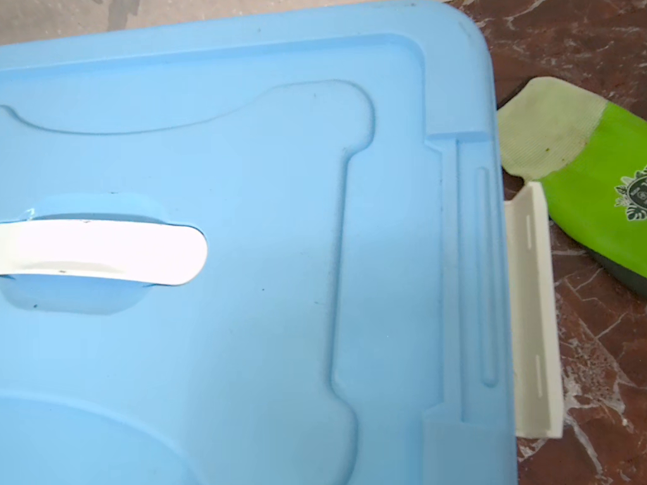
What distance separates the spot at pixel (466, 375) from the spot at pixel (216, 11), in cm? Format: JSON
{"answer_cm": 48.0}
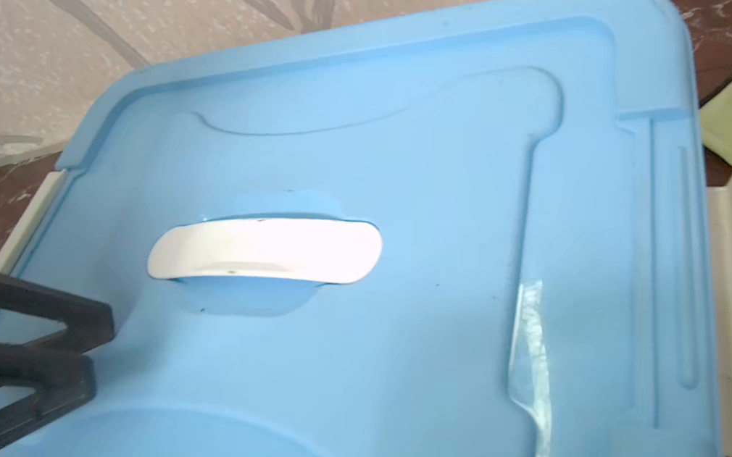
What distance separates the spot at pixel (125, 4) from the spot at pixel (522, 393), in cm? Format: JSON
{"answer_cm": 60.3}
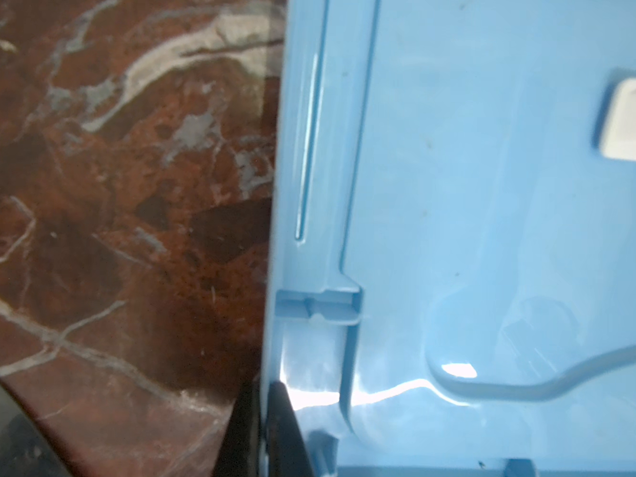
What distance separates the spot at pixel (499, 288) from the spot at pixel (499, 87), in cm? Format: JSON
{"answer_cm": 5.1}
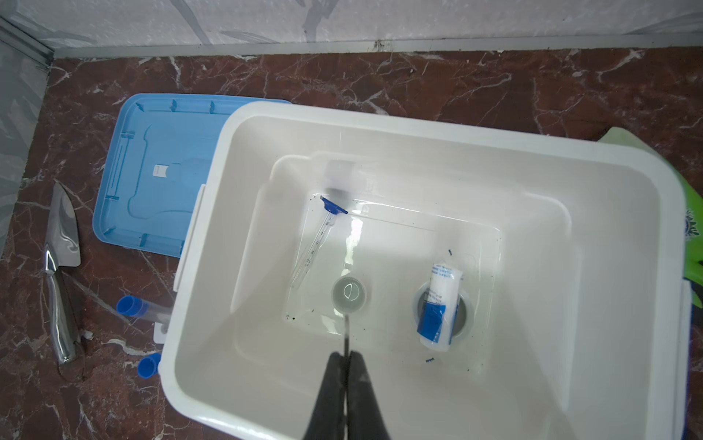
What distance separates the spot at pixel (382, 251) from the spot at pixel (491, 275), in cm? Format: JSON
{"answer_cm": 14.1}
